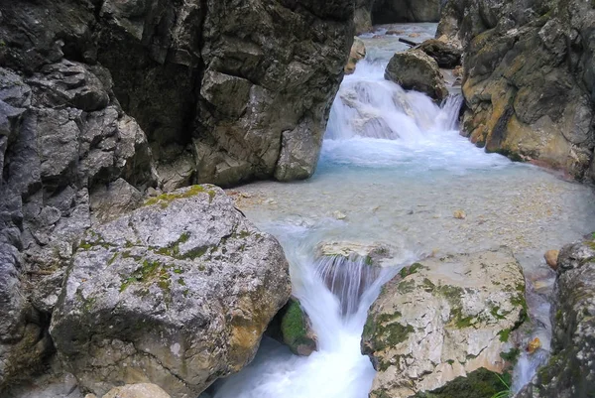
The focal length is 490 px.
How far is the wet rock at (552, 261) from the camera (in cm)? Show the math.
Opposite edges: (554, 249), (554, 270)
Actual size ≈ 28.1 cm
Apparent size = 270 - 249 = 21 px
Depth = focal length × actual size / apparent size = 490 × 28.1 / 21 = 655.7 cm
